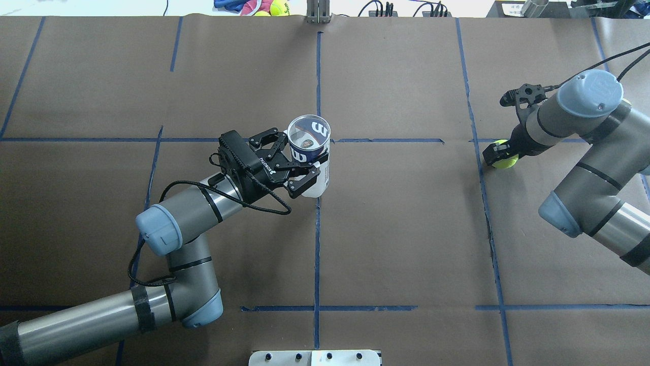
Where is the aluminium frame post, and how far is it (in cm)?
(318, 11), 99.2 cm
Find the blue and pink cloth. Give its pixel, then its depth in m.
(246, 6), 1.171 m
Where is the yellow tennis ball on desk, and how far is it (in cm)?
(277, 7), 111.5 cm
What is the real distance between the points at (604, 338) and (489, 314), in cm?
23.9
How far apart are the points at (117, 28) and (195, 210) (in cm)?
79.0
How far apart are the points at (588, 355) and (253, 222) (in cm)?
76.1
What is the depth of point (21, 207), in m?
0.825
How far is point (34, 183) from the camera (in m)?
0.851
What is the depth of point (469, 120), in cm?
92.4
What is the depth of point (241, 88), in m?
0.947
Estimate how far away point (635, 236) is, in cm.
53.3
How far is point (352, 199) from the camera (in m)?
0.843
